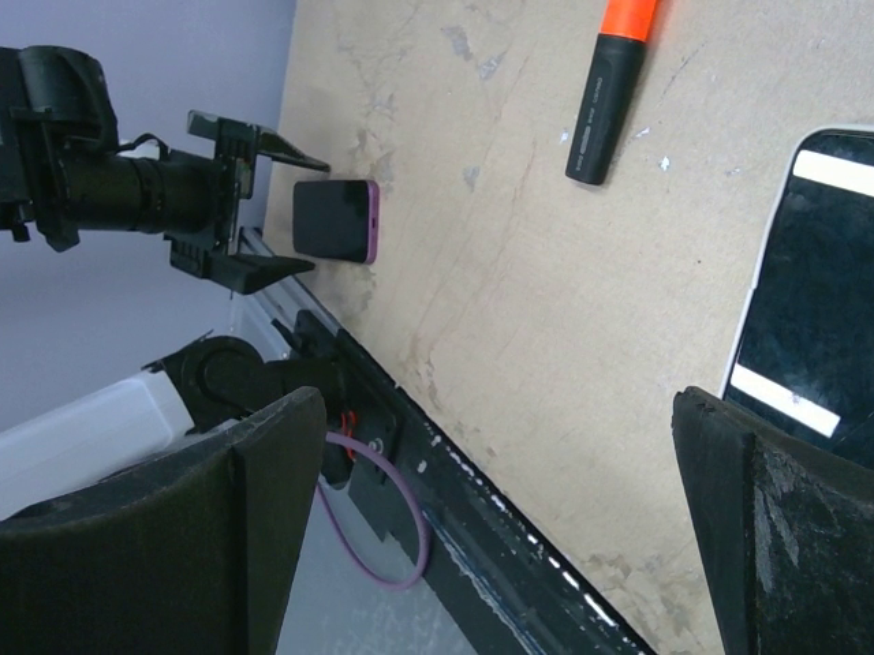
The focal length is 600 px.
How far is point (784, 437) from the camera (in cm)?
10.7
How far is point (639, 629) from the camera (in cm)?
32.1
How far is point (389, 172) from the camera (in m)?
0.477
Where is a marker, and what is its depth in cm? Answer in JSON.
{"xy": [605, 89], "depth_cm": 30.0}
